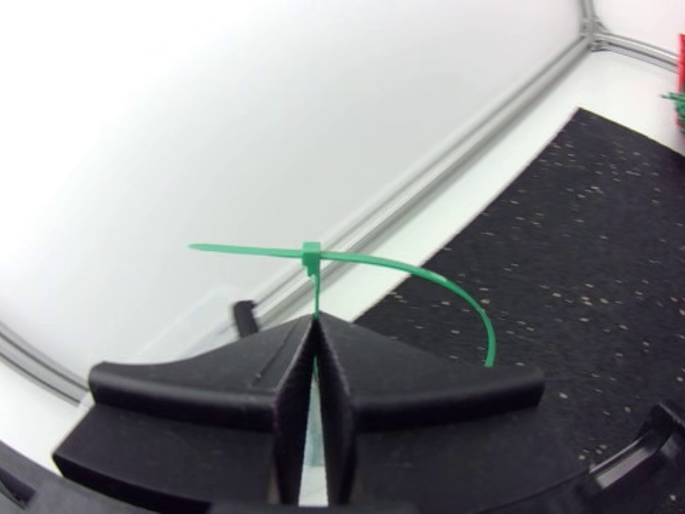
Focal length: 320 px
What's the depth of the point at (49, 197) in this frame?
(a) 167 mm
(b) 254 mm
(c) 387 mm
(b) 254 mm
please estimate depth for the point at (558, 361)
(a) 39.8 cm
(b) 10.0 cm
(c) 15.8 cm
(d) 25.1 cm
(d) 25.1 cm
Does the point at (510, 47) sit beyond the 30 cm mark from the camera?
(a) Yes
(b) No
(a) Yes
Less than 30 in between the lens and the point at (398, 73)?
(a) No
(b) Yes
(b) Yes
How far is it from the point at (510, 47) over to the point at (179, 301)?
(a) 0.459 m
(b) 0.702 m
(b) 0.702 m
